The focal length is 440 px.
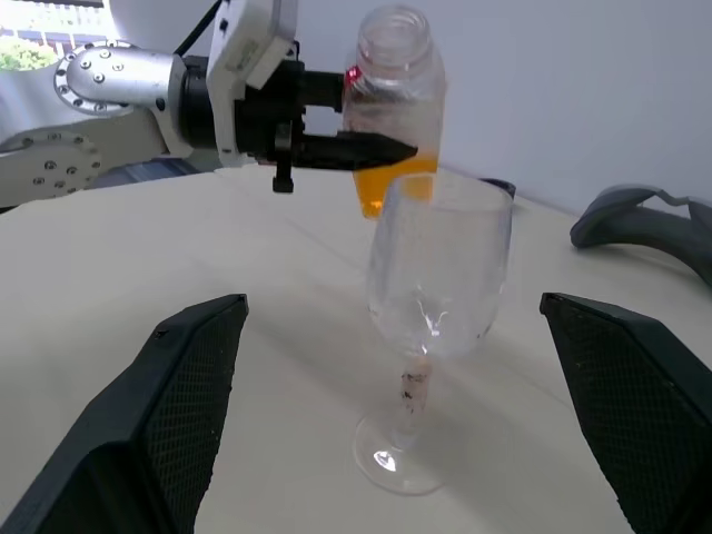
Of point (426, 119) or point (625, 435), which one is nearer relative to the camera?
point (625, 435)

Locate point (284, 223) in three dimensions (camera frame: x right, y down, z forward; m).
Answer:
(-0.082, -0.055, 0.572)

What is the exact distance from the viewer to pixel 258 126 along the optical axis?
0.258m

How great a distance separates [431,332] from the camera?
0.692 feet

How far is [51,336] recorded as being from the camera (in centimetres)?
34.8

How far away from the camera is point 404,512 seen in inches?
9.68

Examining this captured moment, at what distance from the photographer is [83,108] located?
0.243m

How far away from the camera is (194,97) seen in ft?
0.838

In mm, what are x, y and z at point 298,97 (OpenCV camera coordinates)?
(-29, -98, 256)

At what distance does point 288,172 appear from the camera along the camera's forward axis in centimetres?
27.5

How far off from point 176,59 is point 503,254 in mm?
214

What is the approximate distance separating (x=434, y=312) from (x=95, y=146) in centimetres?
21.1

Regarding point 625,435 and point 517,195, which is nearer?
point 625,435

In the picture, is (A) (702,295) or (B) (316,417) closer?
(B) (316,417)

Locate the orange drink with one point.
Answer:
(384, 185)

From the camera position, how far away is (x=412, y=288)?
0.203 metres

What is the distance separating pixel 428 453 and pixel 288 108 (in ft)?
0.757

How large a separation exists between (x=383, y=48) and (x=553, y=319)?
7.85 inches
